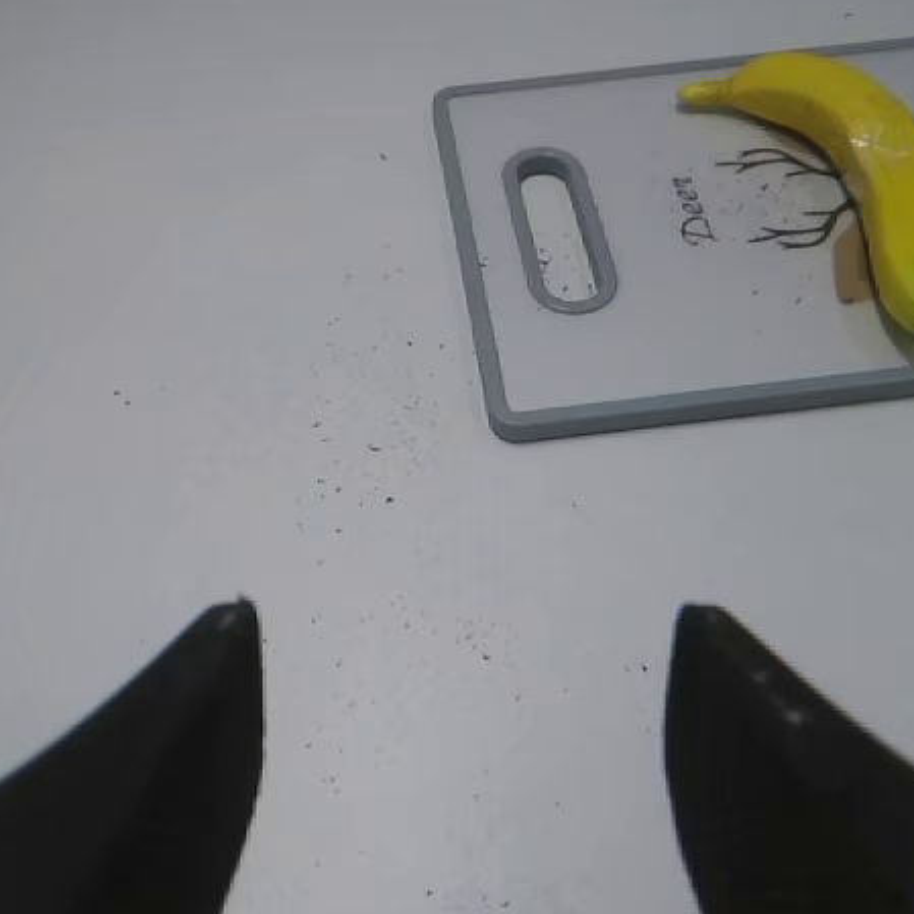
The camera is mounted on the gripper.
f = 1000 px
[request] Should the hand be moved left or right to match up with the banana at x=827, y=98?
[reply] right
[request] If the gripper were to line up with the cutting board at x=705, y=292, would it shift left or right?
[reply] right
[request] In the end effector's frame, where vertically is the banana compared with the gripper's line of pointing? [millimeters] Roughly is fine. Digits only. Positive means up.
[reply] +46
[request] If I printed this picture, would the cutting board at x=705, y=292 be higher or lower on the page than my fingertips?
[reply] higher
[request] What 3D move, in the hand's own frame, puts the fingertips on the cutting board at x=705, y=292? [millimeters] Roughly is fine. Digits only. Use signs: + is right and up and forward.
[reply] [+109, -31, +329]
